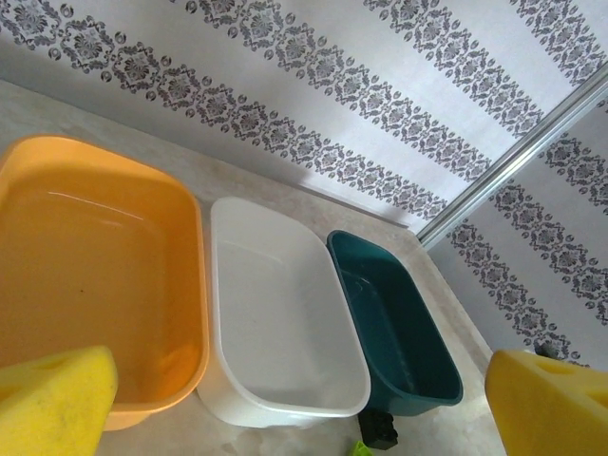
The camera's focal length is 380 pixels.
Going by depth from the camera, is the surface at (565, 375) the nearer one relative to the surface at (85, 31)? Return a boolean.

true

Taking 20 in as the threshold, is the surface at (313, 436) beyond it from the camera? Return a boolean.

false

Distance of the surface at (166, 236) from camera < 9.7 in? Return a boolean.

false

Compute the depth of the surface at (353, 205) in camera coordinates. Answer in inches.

32.4 in

